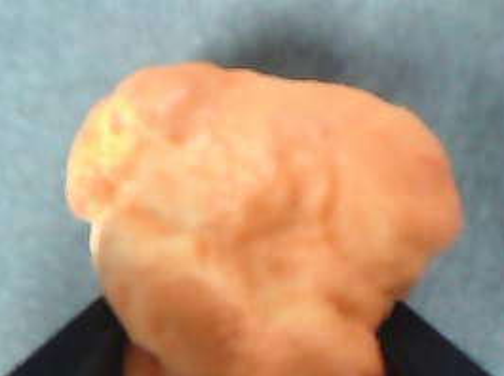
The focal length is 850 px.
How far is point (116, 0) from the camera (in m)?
0.150
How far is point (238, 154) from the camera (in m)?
0.102
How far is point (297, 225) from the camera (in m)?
0.100
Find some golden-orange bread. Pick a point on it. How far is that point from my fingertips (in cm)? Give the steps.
Where the fingertips would meet: pixel (248, 307), depth: about 12.3 cm
Golden-orange bread: pixel (267, 209), depth: about 9.9 cm
Ahead = object depth - fingertip depth = 9.9 - 12.3 = -2.4 cm
Right of the fingertips: about 0.2 cm
Down from the fingertips: about -1.7 cm
Distance = sqrt(ahead^2 + right^2 + down^2) = sqrt((-2.4)^2 + 0.2^2 + (-1.7)^2) = 2.9 cm
